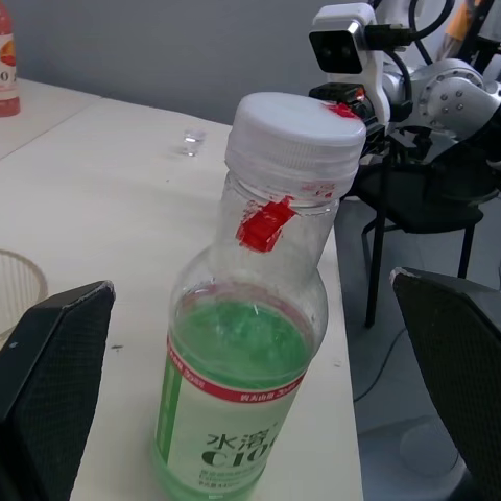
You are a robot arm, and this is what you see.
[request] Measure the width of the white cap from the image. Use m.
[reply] The white cap: about 0.039 meters.
